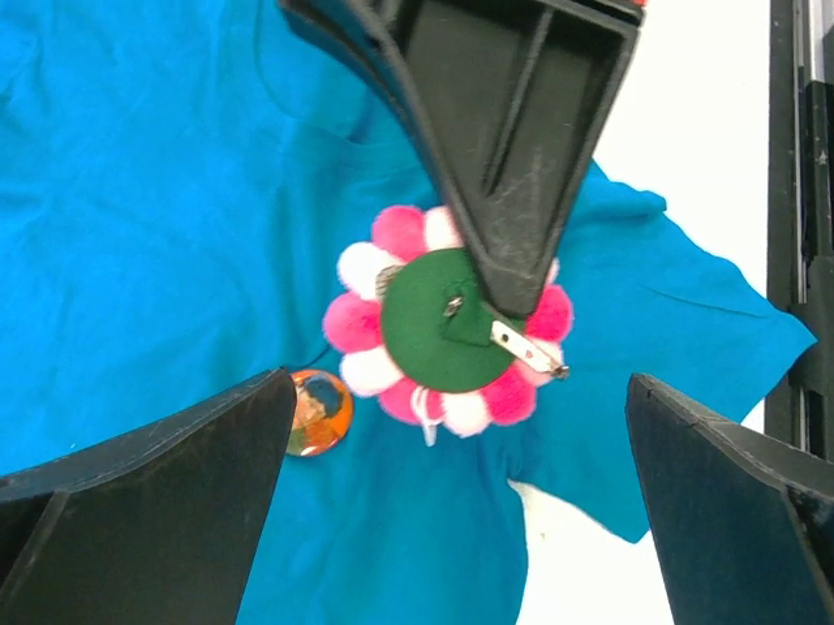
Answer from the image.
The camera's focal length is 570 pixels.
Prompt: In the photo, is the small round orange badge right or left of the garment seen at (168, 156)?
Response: right

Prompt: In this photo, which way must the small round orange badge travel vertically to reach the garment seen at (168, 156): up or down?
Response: up

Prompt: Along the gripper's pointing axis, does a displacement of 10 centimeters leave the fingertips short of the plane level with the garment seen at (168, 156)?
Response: yes

